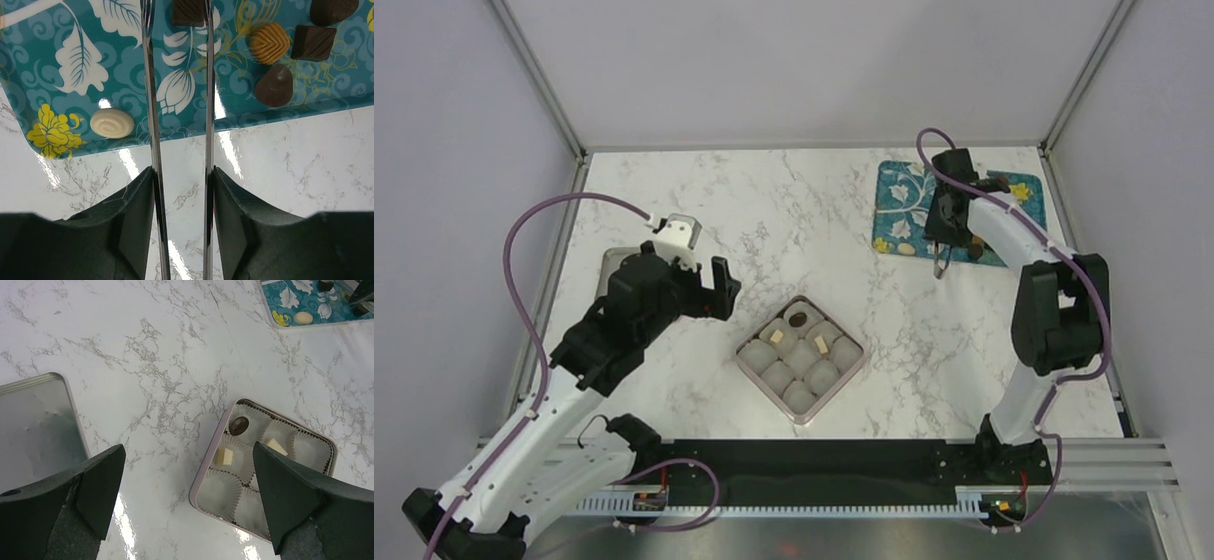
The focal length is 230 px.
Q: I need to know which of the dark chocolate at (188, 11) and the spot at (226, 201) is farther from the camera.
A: the dark chocolate at (188, 11)
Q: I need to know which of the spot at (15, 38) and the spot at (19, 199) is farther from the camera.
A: the spot at (19, 199)
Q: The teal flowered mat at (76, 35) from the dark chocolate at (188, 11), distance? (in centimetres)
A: 9.4 centimeters
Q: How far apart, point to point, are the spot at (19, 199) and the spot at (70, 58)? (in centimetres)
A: 16.3 centimeters
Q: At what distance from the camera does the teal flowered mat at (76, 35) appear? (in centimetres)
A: 18.6 centimeters
